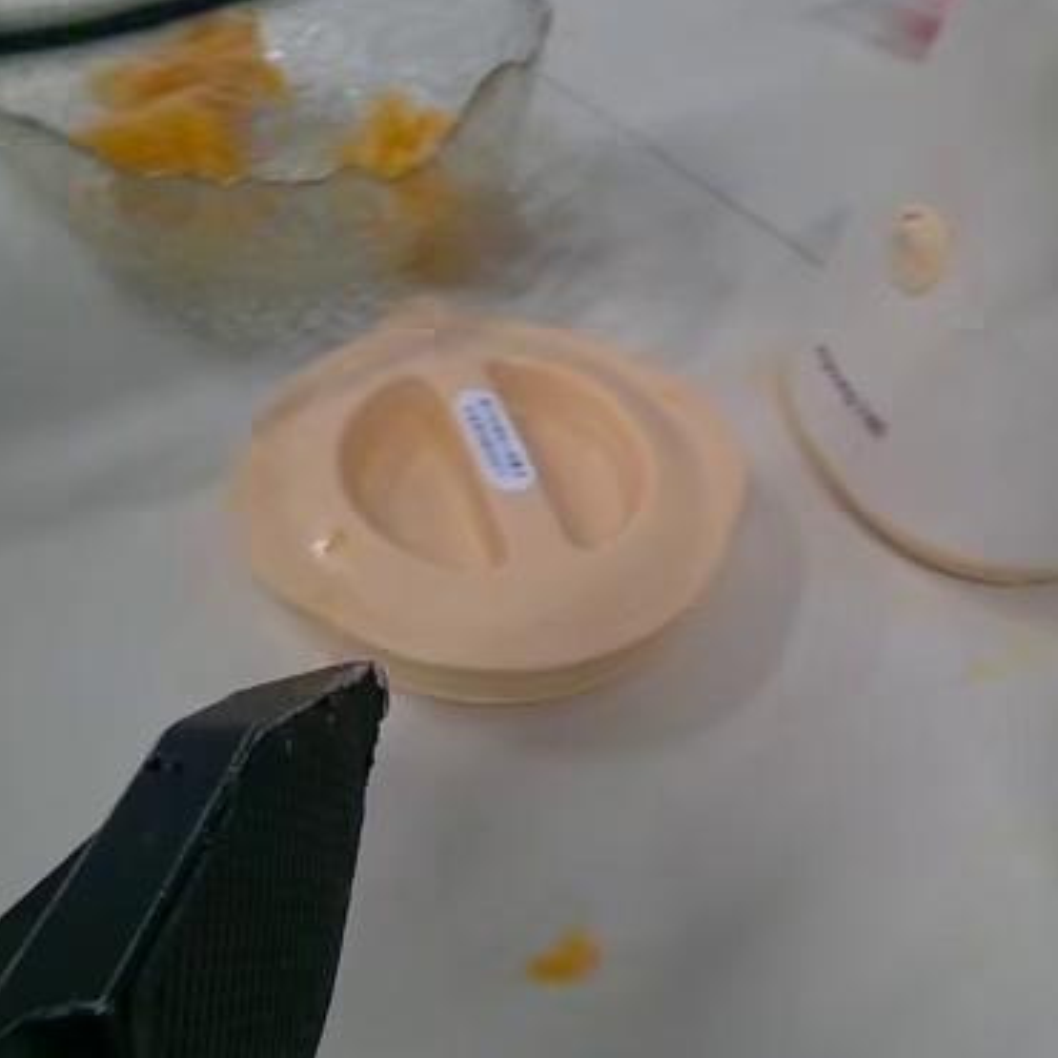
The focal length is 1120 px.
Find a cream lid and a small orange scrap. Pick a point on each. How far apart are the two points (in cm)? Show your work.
Cream lid: at (493, 504), depth ~ 29.5 cm
Small orange scrap: at (559, 956), depth ~ 24.4 cm
Difference across the image ~ 10.7 cm
Depth difference = 29.5 - 24.4 = 5.1 cm
Straight-line distance = sqrt(difference across the image**2 + depth difference**2) = sqrt(10.7**2 + 5.1**2) = 11.9 cm
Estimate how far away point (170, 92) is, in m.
0.38
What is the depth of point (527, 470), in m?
0.30
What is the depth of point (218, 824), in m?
0.07
